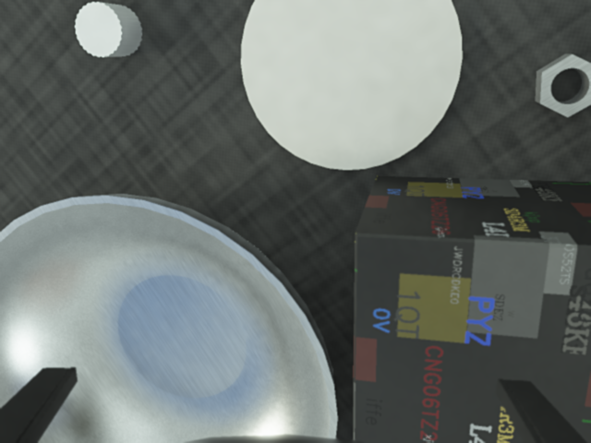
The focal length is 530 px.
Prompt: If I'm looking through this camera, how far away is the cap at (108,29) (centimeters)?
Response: Somewhere near 21.7 cm.

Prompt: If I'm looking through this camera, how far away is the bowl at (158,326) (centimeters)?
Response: Somewhere near 27.3 cm.

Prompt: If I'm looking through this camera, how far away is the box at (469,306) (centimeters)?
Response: Somewhere near 15.5 cm.

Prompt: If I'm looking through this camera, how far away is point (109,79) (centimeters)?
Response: Somewhere near 24.2 cm.

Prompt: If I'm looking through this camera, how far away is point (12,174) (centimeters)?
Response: Somewhere near 27.0 cm.

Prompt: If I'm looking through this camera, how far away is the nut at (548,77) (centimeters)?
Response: Somewhere near 19.1 cm.

